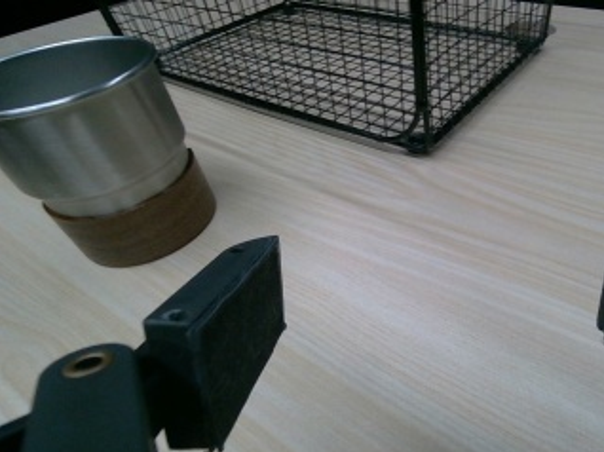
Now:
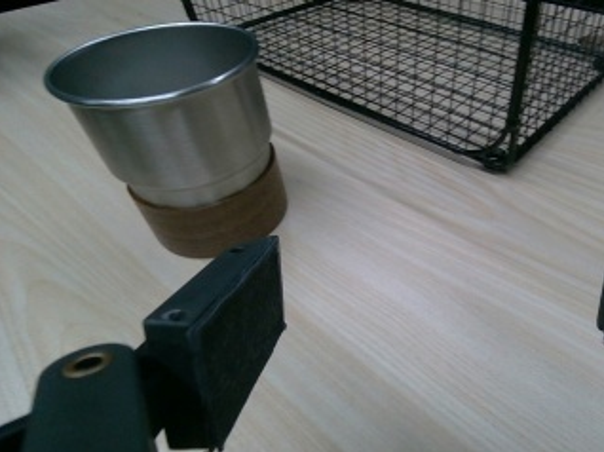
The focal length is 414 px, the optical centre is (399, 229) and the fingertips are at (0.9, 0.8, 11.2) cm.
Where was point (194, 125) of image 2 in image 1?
[95, 129]
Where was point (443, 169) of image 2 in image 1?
[368, 158]
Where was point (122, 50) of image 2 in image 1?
[21, 68]
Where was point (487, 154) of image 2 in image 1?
[408, 139]
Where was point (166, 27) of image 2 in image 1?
[66, 43]
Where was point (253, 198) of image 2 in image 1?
[173, 201]
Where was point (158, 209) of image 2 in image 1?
[75, 221]
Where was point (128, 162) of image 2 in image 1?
[38, 177]
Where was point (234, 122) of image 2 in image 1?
[138, 123]
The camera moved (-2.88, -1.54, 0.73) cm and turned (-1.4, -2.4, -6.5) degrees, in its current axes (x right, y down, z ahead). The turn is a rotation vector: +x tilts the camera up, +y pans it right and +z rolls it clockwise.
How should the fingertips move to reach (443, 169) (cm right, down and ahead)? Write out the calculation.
Same point in image 1: (368, 158)
Lens distortion: small
Corrected for the turn = (368, 158) rotated by (1.4, 2.4, 6.5) degrees = (394, 146)
Shift in x = 394 - 443 = -49 px
Pixels from centre = 394 - 399 = -5 px
Depth = (focal length * move right - pixels from centre * move ahead) / shift = (414 * (-2.88) - (-5) * 0.73) / (-49) = (-1192.32 - (-3.65)) / (-49) = -1188.67 / (-49) = 24.3 cm
Right of the camera = (x - centre x) * depth / focal length = (443 - 399) * 24.3 / 414 = 2.6 cm
Down from the camera = (y - centre y) * depth / focal length = (169 - 229) * 24.3 / 414 = -3.5 cm
Offset = (right, down, depth) - fingertips = (2.6, -3.5, 24.3) - (0.9, 0.8, 11.2) = (1.7, -4.3, 13.1) cm
Between the fingers? no
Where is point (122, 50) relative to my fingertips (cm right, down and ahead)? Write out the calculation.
Same point in image 1: (21, 68)
Lens distortion: small
Corrected for the turn = (21, 68) rotated by (1.4, 2.4, 6.5) degrees = (68, 22)
Shift in x = 68 - 122 = -54 px
Pixels from centre = 68 - 399 = -331 px
Depth = (focal length * move right - pixels from centre * move ahead) / shift = (414 * (-2.88) - (-331) * 0.73) / (-54) = (-1192.32 - (-241.63)) / (-54) = -950.69 / (-54) = 17.6 cm
Right of the camera: about -11.9 cm
Down from the camera: about -7.7 cm
Offset = (right, down, depth) - fingertips = (-11.9, -7.7, 17.6) - (0.9, 0.8, 11.2) = (-12.8, -8.5, 6.4) cm
Between the fingers? no
